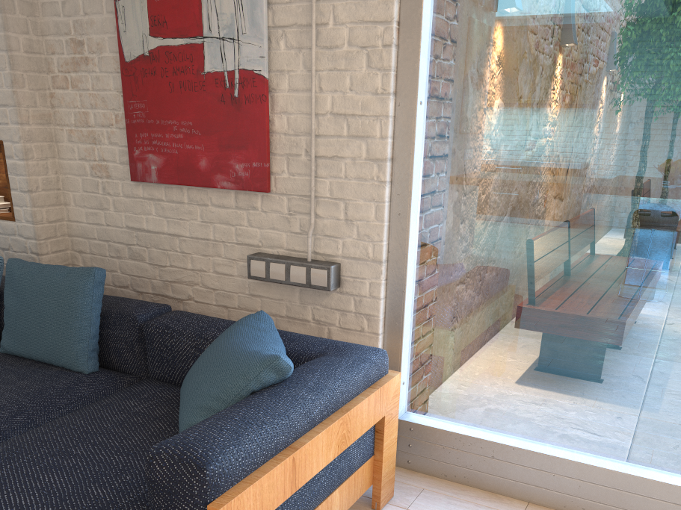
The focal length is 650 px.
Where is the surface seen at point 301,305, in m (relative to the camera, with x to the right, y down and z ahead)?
(-0.16, 0.21, 2.77)

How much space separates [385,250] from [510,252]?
0.47 metres

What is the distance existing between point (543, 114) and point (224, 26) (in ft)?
4.10

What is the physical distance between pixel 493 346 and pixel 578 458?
528mm

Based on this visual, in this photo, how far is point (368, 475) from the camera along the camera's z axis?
231cm

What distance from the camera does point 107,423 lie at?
212cm

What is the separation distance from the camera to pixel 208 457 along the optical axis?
1497mm

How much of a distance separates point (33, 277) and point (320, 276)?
1.18 metres

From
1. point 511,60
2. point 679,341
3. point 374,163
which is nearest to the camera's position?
point 679,341

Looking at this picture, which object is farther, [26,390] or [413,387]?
[413,387]

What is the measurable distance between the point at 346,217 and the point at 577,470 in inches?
51.3

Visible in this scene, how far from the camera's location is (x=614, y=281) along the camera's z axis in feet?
7.38

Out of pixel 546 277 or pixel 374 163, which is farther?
pixel 374 163

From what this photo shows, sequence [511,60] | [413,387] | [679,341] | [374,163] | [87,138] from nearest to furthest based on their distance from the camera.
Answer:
[679,341], [511,60], [374,163], [413,387], [87,138]

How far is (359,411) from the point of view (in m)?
2.08

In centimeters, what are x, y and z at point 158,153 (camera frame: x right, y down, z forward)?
(-78, -43, 296)

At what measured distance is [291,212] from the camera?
2.72m

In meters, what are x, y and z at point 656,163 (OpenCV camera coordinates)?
(1.00, -0.28, 2.15)

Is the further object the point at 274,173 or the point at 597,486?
the point at 274,173

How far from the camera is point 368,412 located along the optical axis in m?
2.15

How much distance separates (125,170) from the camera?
123 inches

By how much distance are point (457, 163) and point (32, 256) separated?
213cm

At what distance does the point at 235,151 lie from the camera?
9.07 feet
